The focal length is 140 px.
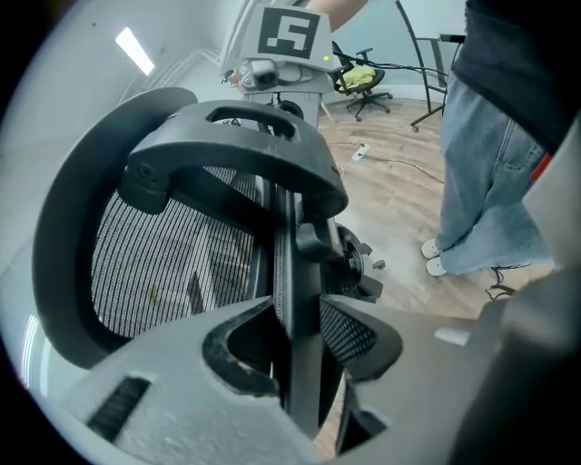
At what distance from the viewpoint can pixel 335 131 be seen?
5.295 feet

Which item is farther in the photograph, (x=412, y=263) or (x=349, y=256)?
(x=412, y=263)

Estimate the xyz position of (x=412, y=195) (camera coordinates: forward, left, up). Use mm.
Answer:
(821, -899, 266)

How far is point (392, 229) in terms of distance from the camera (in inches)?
33.98

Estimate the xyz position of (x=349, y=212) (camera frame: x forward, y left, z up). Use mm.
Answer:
(1138, -496, 166)

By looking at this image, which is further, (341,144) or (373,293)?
(341,144)

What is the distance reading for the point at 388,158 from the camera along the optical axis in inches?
40.43

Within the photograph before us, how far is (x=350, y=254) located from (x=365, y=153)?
1306 mm

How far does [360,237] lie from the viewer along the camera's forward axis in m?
1.01

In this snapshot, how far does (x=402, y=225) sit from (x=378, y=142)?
3.139ft

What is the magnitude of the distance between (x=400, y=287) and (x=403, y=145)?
1.25m

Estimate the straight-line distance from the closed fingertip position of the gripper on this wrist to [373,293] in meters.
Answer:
0.50

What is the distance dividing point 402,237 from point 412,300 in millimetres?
418

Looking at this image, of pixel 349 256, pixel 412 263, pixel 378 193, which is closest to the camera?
pixel 349 256

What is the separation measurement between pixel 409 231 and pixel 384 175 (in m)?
0.54

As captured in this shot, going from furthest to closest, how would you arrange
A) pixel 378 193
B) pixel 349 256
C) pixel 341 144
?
pixel 341 144 → pixel 378 193 → pixel 349 256

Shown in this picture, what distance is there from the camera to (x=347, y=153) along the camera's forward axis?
1361 mm

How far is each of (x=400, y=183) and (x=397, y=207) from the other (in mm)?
219

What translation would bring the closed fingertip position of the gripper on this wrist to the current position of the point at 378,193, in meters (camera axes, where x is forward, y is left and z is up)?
(0.902, -0.699, 0.363)

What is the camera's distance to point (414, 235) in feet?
2.45

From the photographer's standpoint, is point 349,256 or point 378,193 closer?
point 349,256

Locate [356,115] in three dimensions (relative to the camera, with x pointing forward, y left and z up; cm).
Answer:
(137.2, -82.2, 150.1)

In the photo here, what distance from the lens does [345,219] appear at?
1143 millimetres

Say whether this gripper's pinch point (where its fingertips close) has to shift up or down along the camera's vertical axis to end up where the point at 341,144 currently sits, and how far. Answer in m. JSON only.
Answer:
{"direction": "up", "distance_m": 1.105}

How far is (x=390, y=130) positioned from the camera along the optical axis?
3.541ft

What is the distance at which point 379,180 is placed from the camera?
1.04 metres
